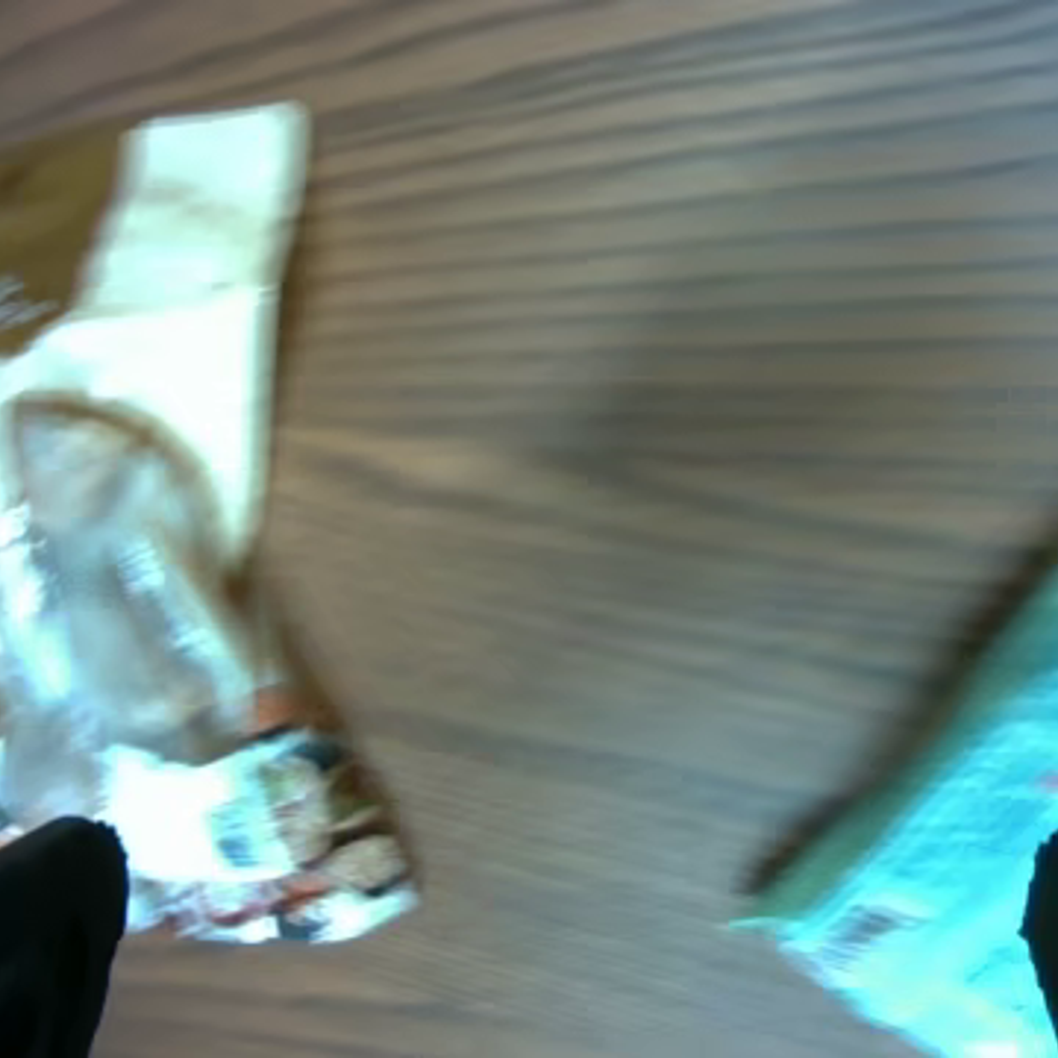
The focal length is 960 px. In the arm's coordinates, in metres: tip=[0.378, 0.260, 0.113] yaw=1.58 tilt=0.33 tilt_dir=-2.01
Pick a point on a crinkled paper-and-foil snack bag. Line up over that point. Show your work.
Crinkled paper-and-foil snack bag: at (16, 324)
Spot straight below the gripper: (747, 538)
Offset right in the picture ~ -0.155 m
Offset up in the picture ~ 0.043 m
Picture right, in the arm's axes = (cos(yaw), sin(yaw)) = (cos(1.58), sin(1.58)) = (-0.009, 1.000)
Picture up, in the arm's axes = (-sin(yaw), cos(yaw)) = (-1.000, -0.009)
Move = offset right * picture right + offset up * picture up = -0.155 * (-0.009, 1.000) + 0.043 * (-1.000, -0.009) = (-0.042, -0.155) m
Target = tip + move = (0.378, 0.260) + (-0.042, -0.155) = (0.336, 0.105) m
Length of the move = sqrt((-0.042)**2 + (-0.155)**2) = 0.161 m
Lined up before moving (within 0.02 m)? 0.161 >= 0.02, so no
